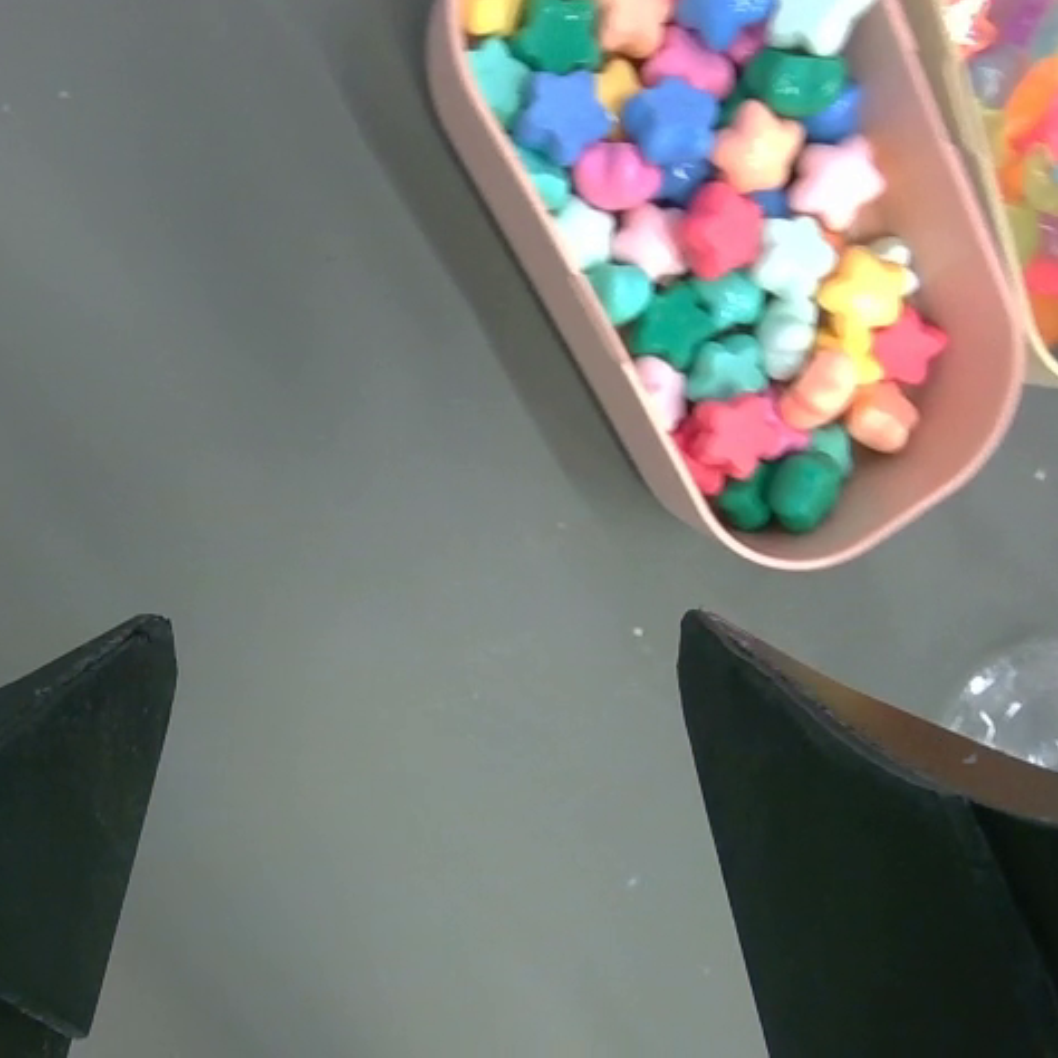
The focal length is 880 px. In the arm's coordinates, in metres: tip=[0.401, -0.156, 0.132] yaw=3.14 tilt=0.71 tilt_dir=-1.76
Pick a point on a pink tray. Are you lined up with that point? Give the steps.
Pink tray: at (969, 398)
Spot straight below the gripper: (368, 523)
Offset right in the picture ≈ 0.170 m
Offset up in the picture ≈ 0.035 m
Picture right, in the arm's axes = (cos(yaw), sin(yaw)) = (cos(3.14), sin(3.14)) = (-1.000, 0.002)
Picture up, in the arm's axes = (-sin(yaw), cos(yaw)) = (-0.002, -1.000)
Move = offset right · picture right + offset up · picture up = 0.170 · (-1.000, 0.002) + 0.035 · (-0.002, -1.000) = (-0.170, -0.035) m
Goal = tip + move = (0.401, -0.156) + (-0.170, -0.035) = (0.231, -0.191) m
Length of the move = √((-0.170)² + (-0.035)²) = 0.174 m
Lined up (within 0.02 m)? 0.174 ≥ 0.02, so no
